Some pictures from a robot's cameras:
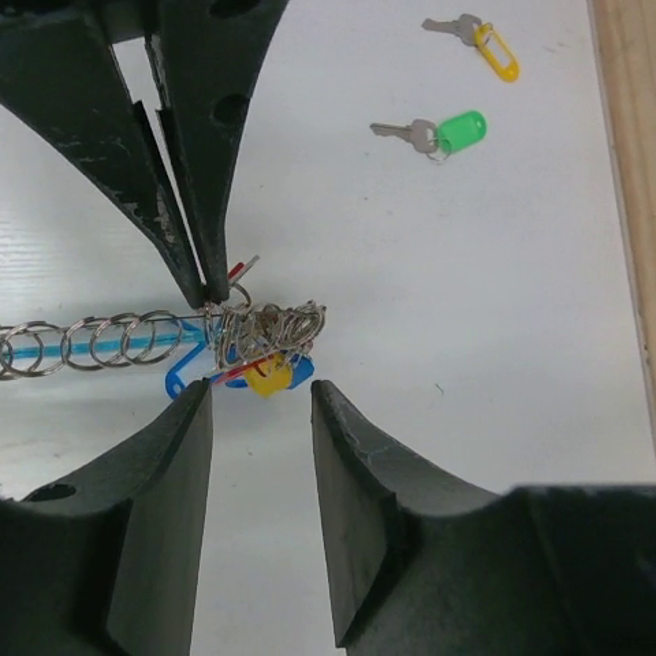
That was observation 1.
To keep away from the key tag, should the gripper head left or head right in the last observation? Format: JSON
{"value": "left"}
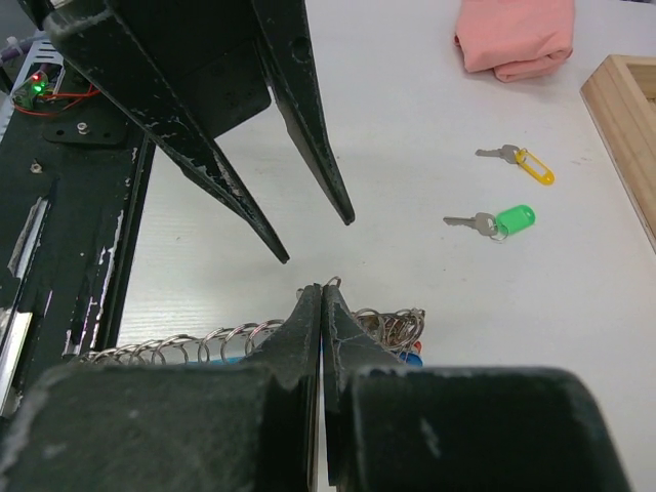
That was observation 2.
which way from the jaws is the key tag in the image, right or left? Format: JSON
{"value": "right"}
